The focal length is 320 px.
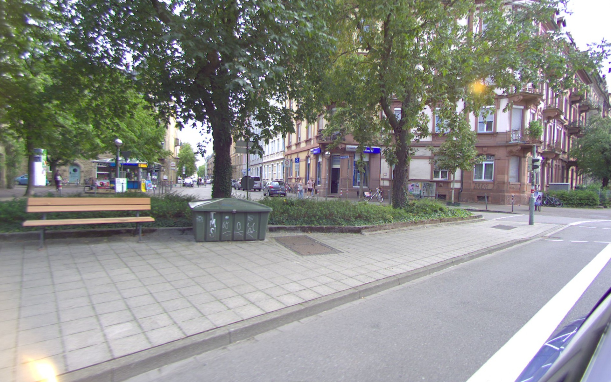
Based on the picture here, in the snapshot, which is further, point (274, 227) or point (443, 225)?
point (443, 225)

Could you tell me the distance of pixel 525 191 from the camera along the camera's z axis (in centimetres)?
2480

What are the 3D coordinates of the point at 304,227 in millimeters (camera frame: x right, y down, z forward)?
(87, 1000, 8194)

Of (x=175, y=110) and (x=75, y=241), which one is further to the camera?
(x=175, y=110)

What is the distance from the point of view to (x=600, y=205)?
25327 millimetres

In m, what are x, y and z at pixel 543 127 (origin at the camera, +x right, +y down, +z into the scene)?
(21.59, -5.10, 28.15)

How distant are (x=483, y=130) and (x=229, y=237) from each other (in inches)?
970

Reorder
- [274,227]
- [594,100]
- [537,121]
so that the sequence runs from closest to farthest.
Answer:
[274,227], [537,121], [594,100]

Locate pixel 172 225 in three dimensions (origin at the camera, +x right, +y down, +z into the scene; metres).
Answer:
(-3.01, 0.87, 7.40)

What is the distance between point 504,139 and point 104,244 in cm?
2717

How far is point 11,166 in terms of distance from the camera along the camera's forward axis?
2534cm

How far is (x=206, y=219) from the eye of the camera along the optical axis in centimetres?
656

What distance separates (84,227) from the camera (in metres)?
6.62

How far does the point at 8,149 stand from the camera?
24.9 m

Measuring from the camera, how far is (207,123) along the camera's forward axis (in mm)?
10744

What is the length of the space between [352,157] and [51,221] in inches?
903

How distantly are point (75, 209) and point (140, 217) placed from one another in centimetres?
159

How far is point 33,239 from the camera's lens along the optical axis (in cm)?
593

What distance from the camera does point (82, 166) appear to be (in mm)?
46637

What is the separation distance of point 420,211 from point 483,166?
1759 cm

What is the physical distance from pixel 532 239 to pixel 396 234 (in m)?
4.71

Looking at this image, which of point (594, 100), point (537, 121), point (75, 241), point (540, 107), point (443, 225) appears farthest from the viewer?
point (594, 100)

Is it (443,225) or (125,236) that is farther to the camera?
(443,225)
